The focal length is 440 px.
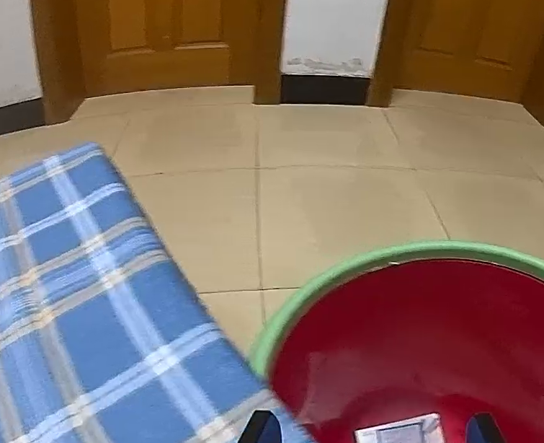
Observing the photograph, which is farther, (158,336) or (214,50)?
(214,50)

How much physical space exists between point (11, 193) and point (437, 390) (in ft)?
1.421

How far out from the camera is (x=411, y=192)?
1.287 meters

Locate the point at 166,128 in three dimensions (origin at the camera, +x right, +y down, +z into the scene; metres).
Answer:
(-0.397, -0.346, 1.584)

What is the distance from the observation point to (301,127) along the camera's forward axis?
5.176ft

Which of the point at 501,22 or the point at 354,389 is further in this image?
the point at 501,22

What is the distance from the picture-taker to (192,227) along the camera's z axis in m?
1.157

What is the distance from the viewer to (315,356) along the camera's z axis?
303 millimetres

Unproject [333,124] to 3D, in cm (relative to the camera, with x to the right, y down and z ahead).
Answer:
(21.5, -36.0, 160.4)

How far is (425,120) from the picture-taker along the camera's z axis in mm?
1688

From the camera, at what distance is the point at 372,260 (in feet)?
0.976

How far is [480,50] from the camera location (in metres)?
1.807

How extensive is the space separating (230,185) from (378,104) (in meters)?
0.804

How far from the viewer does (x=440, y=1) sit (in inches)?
65.38

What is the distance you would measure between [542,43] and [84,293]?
7.363ft

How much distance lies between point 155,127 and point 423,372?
1438mm

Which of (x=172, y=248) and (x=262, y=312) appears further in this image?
(x=172, y=248)

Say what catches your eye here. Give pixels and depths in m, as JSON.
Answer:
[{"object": "red basin", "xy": [457, 336], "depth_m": 0.337}]
